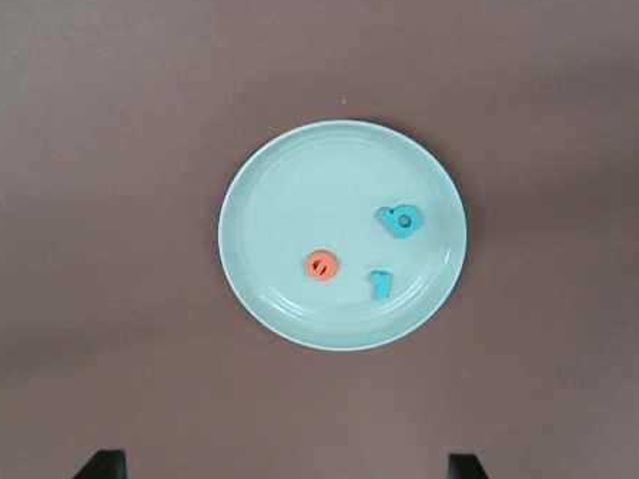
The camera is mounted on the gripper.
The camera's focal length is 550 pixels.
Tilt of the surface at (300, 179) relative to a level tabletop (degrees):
3
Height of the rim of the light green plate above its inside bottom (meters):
0.020
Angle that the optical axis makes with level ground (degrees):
69
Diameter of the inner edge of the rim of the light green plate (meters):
0.189
